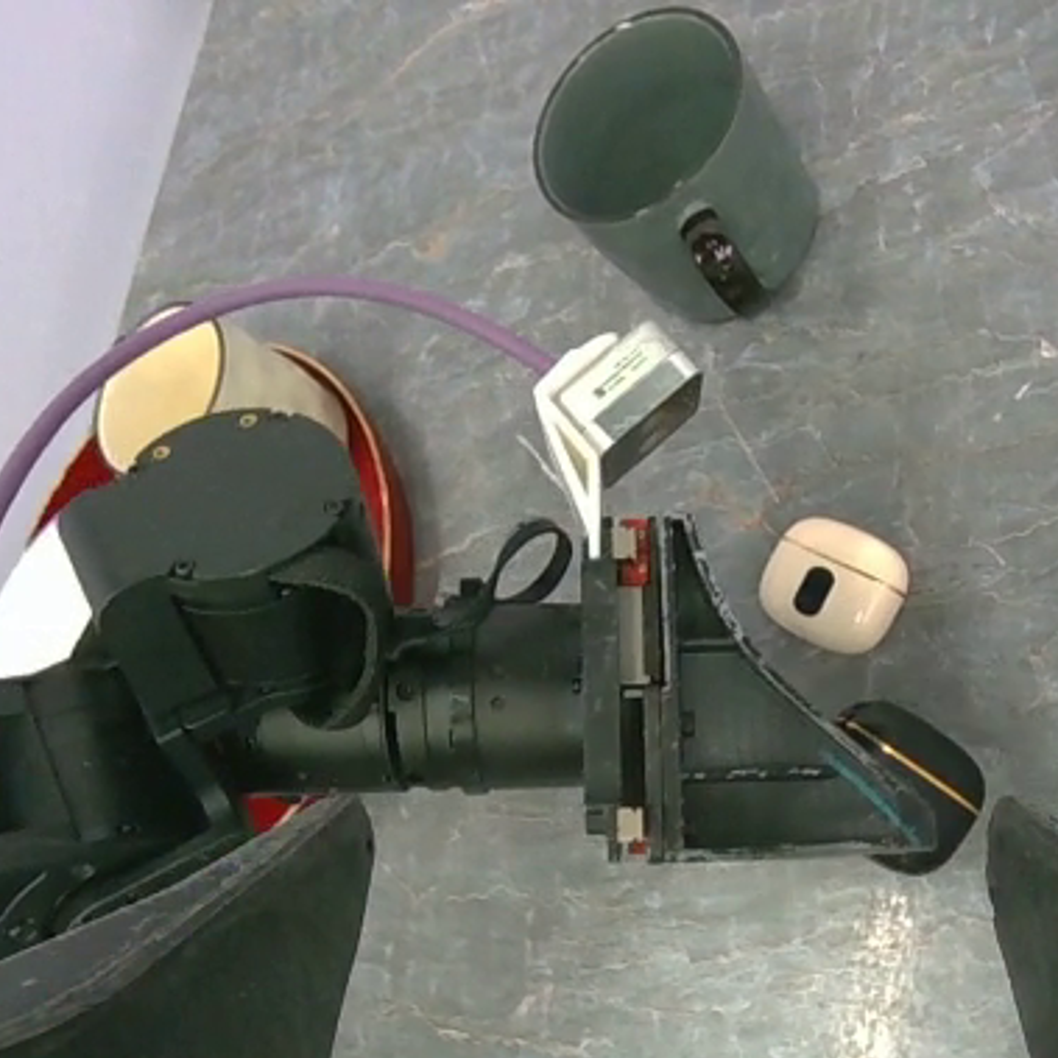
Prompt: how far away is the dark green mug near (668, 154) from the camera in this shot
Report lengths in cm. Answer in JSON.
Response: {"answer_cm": 45.9}

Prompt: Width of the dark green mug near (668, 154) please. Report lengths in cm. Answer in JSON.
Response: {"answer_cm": 8.1}

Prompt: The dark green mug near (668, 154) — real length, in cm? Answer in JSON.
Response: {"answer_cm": 11.7}

